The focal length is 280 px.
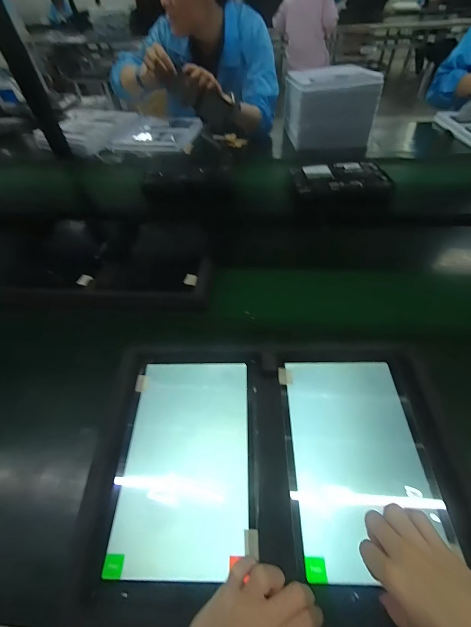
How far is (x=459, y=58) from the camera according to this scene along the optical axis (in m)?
1.025

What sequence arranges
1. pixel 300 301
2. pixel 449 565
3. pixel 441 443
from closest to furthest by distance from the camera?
pixel 449 565, pixel 441 443, pixel 300 301

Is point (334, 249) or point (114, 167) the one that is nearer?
point (334, 249)

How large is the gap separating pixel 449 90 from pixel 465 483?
1378 millimetres

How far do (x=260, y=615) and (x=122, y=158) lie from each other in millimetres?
1113

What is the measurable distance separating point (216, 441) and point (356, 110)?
1.014m

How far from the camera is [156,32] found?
0.960 meters

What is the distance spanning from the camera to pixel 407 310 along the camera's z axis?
1.495 ft

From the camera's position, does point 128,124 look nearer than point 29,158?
Yes

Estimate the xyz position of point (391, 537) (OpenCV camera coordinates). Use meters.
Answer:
(0.139, 0.199, 0.251)

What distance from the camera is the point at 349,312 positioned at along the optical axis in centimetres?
52.8

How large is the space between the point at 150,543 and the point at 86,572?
0.062 m

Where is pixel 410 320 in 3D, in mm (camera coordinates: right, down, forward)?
(278, 10, 449)

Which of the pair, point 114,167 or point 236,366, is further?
point 114,167

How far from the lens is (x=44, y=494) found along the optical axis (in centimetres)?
35.2

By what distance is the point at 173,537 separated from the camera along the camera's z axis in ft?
1.008

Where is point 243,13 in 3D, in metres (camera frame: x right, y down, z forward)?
(0.026, -0.957, 0.899)

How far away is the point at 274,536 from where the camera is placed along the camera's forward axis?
29.7cm

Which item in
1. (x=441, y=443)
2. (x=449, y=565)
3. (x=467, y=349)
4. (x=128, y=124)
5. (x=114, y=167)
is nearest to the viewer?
(x=449, y=565)

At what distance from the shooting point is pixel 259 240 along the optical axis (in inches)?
29.41

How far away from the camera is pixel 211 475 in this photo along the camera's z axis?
1.117 feet

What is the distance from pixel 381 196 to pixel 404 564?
2.413 ft

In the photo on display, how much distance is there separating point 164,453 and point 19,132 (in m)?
1.587
